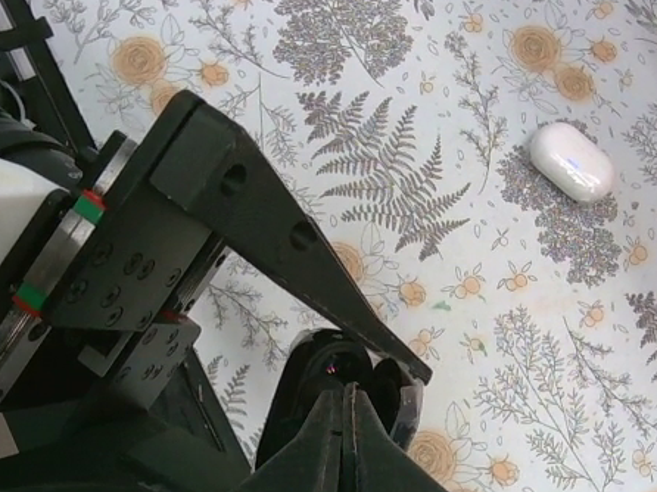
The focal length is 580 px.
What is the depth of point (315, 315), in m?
0.409
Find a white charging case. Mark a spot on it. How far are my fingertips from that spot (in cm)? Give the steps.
Where the fingertips would meet: pixel (344, 403), depth ~ 14.9 cm
White charging case: pixel (563, 153), depth ~ 41.2 cm
Ahead = object depth - fingertip depth = 41.2 - 14.9 = 26.3 cm
Right of the fingertips ~ 15.4 cm
Down from the fingertips ~ -14.4 cm
Total distance = sqrt(ahead**2 + right**2 + down**2) = sqrt(26.3**2 + 15.4**2 + (-14.4)**2) = 33.7 cm
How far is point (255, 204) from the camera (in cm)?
14.0
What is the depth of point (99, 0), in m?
0.433
